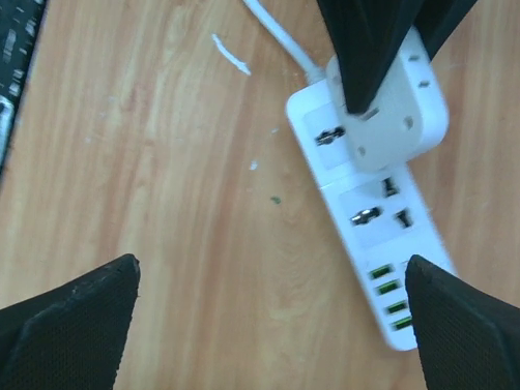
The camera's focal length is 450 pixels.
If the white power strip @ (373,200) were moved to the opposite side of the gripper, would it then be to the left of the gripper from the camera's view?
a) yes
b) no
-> a) yes
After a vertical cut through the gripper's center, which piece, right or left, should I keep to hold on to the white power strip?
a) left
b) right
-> b) right
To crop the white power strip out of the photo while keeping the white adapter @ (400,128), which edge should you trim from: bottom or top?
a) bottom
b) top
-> a) bottom
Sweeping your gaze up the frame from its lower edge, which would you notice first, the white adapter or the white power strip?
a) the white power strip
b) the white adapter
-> a) the white power strip
